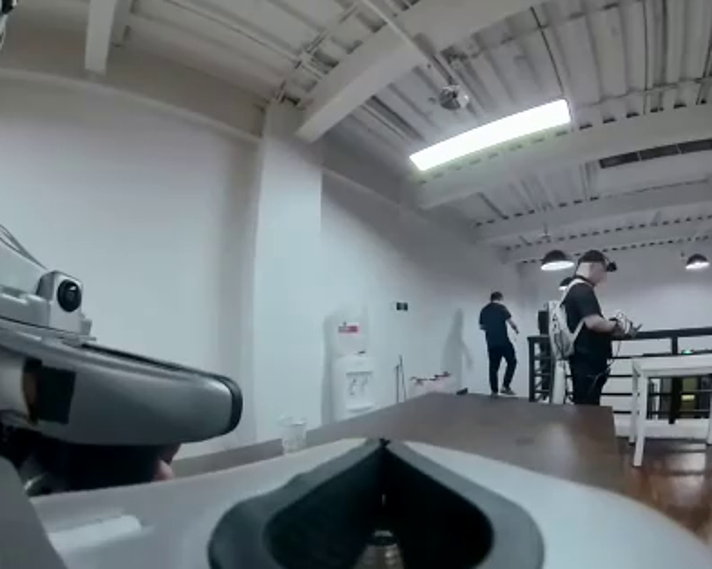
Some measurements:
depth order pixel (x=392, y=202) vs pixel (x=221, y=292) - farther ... Pixel (x=392, y=202)
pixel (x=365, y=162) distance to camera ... 2.8 m
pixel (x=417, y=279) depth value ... 3.2 m
